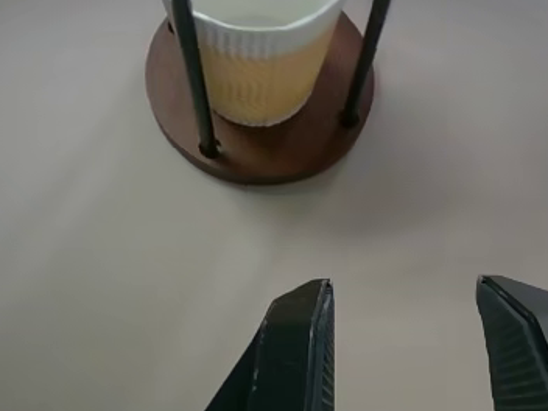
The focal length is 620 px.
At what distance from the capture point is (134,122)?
0.977 ft

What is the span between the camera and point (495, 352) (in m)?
0.089

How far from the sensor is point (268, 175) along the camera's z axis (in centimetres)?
28.6

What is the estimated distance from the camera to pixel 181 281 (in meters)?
0.277

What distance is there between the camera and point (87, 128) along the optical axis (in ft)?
0.972

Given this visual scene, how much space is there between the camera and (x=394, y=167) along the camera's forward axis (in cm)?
29.2

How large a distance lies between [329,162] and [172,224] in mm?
78

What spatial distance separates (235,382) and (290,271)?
0.675 feet

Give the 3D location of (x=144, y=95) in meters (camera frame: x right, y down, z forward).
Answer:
(-0.061, -0.052, 0.302)

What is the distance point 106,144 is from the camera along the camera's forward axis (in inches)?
11.59

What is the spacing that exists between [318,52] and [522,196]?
0.128 meters

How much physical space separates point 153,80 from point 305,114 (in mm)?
74

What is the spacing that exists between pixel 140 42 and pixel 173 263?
0.112 m

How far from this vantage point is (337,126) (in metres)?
0.294

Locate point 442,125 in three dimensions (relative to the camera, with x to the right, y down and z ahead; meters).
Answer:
(0.084, -0.040, 0.299)

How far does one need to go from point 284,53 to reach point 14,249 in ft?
0.484

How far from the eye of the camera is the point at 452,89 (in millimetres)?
305

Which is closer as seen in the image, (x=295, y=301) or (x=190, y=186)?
(x=295, y=301)

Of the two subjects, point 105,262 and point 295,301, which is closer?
point 295,301

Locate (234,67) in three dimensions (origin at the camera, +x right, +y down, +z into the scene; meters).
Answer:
(-0.014, -0.052, 0.236)
